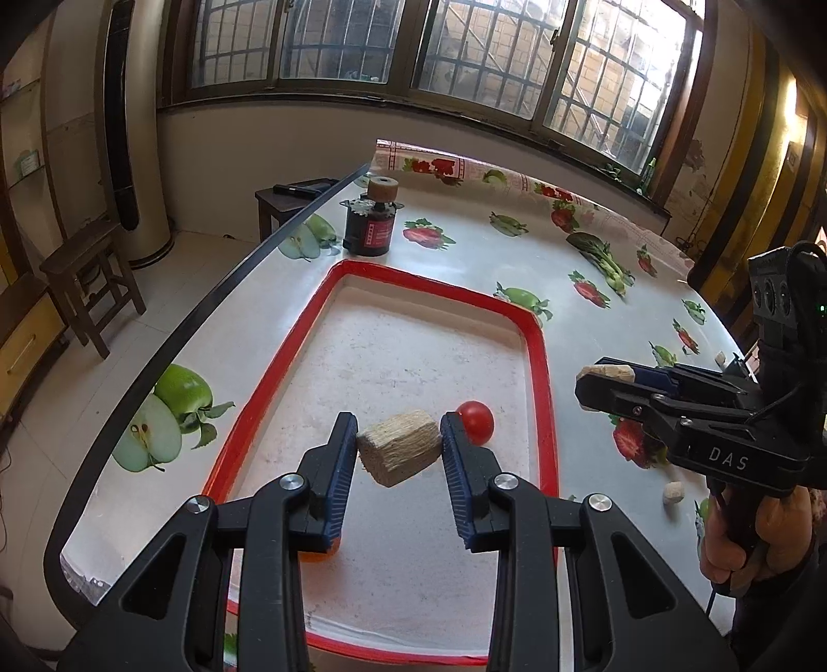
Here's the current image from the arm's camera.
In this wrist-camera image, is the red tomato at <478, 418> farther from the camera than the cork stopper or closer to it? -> Closer
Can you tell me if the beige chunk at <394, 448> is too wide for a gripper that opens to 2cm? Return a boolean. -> True
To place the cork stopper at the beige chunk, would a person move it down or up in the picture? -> Down
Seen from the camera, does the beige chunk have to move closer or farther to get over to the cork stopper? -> Farther
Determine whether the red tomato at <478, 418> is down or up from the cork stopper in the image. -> Down
